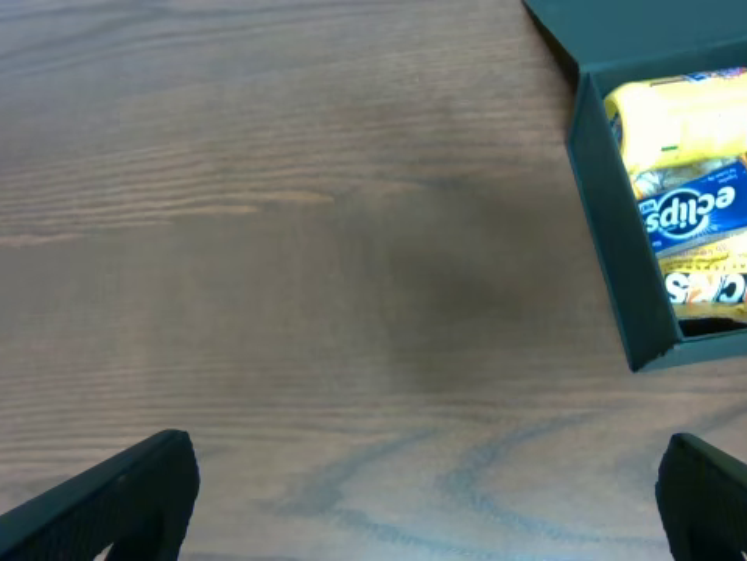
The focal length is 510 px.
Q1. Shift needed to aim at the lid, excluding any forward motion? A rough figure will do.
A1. Right 13 cm, up 7 cm

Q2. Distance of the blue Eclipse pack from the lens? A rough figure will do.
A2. 31 cm

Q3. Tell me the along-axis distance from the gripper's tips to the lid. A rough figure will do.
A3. 32 cm

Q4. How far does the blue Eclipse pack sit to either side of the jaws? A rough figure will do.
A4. Right 17 cm

